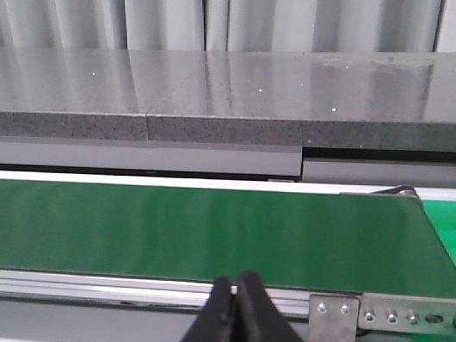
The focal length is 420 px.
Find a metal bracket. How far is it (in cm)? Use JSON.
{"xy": [333, 313], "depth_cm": 29.9}
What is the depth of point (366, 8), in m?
1.097
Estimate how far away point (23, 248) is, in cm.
34.8
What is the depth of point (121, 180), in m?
0.636
